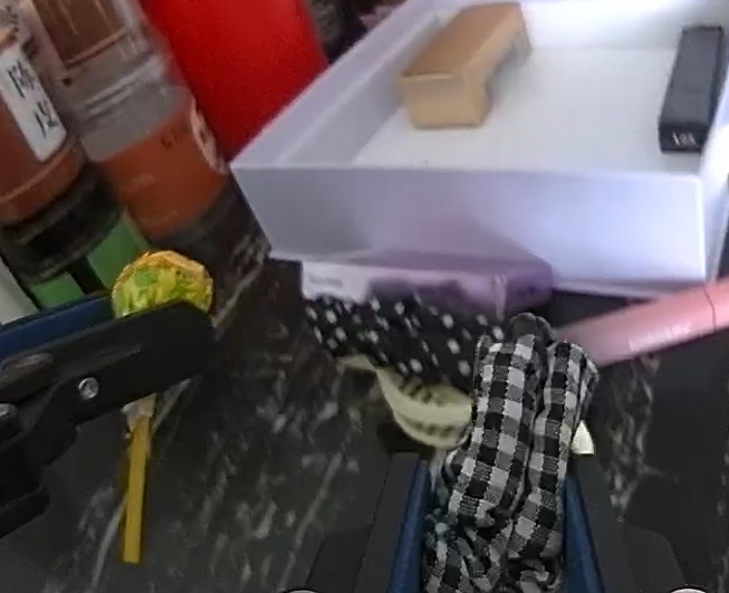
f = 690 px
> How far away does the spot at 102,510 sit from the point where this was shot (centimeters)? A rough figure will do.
around 28 cm
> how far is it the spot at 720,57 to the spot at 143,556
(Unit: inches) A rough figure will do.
around 15 in
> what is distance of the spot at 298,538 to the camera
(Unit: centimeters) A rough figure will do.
around 23 cm
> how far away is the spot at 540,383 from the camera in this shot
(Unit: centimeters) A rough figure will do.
around 12 cm
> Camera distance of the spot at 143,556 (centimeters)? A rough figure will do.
around 25 cm
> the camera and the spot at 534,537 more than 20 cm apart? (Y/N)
N
